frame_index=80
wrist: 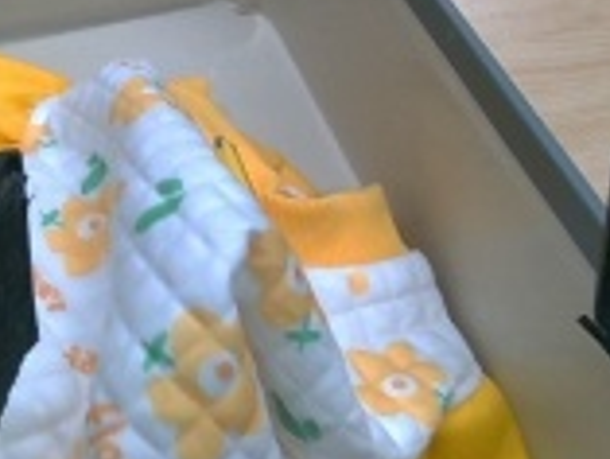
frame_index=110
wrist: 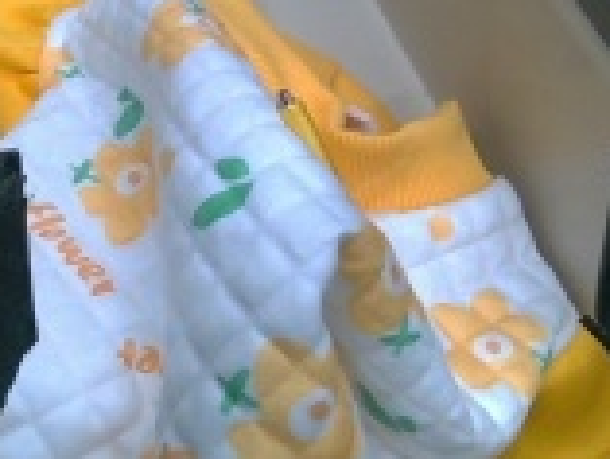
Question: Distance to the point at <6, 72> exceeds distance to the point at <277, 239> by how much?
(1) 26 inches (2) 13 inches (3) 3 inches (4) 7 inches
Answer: 3

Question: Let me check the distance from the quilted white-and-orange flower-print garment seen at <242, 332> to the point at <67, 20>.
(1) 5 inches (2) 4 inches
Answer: 1

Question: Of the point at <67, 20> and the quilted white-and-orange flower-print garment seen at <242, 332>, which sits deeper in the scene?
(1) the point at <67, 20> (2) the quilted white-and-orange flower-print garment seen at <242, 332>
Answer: 1

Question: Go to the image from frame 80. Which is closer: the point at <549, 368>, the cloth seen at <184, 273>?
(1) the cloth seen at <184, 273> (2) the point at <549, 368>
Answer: 1

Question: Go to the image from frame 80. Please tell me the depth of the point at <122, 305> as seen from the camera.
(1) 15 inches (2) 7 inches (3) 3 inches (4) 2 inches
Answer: 2

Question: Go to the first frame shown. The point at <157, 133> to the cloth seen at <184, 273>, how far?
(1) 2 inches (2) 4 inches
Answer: 1

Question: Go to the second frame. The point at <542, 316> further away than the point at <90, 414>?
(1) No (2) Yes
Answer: 2

